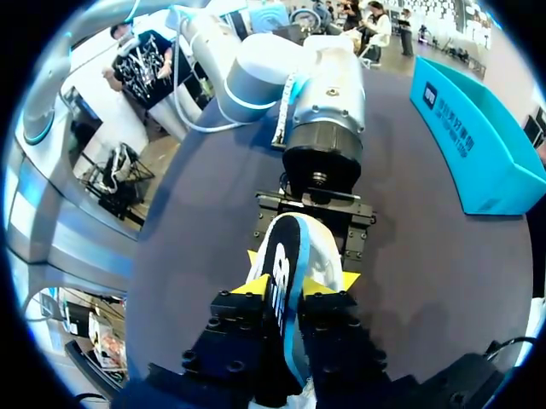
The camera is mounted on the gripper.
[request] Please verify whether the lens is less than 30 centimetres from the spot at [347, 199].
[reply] Yes.
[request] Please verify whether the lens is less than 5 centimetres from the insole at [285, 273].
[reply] No.
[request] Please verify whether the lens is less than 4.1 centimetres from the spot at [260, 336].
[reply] No.
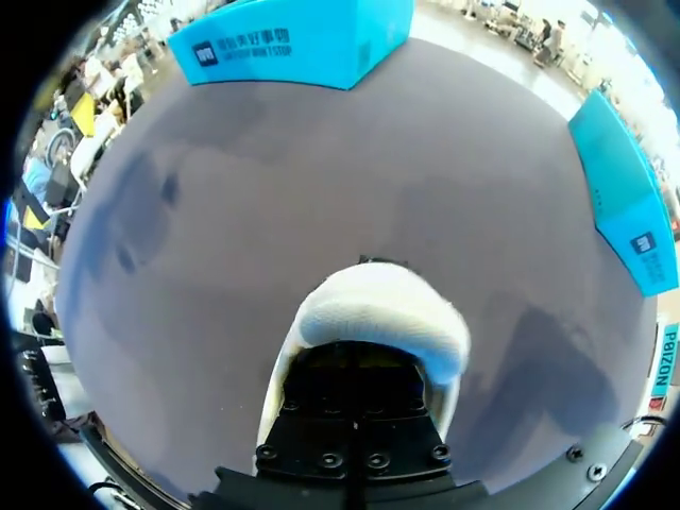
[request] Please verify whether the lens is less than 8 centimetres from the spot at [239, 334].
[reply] No.
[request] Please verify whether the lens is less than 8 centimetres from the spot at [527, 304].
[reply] No.
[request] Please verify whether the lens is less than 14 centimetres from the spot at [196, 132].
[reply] No.
